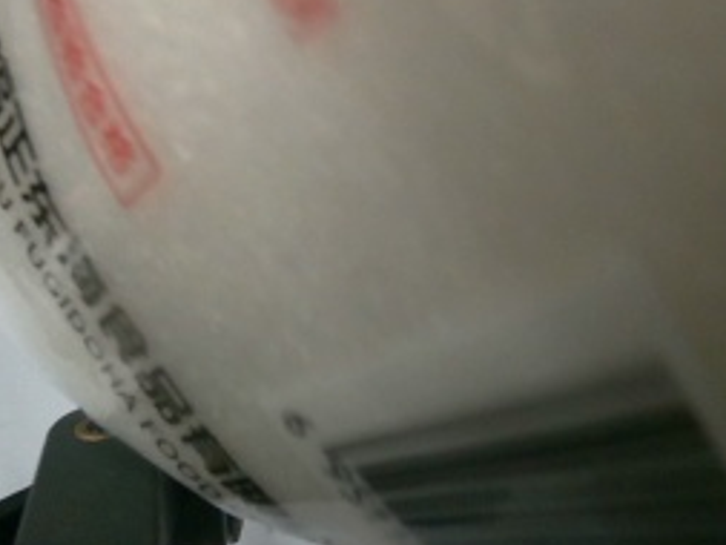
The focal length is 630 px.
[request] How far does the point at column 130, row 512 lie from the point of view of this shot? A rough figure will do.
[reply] 0.07 metres.
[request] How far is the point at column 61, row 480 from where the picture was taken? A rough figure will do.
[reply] 0.07 metres.
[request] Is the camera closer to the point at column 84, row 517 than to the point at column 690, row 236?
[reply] No.
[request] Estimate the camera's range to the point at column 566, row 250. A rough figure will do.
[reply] 0.04 metres.
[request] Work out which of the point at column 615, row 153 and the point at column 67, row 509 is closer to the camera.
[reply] The point at column 615, row 153.
